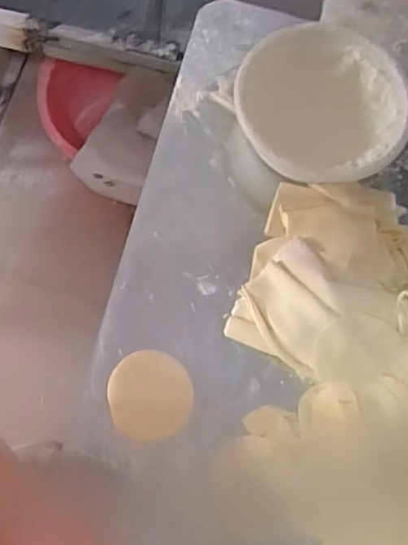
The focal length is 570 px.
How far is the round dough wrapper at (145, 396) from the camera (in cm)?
57.8
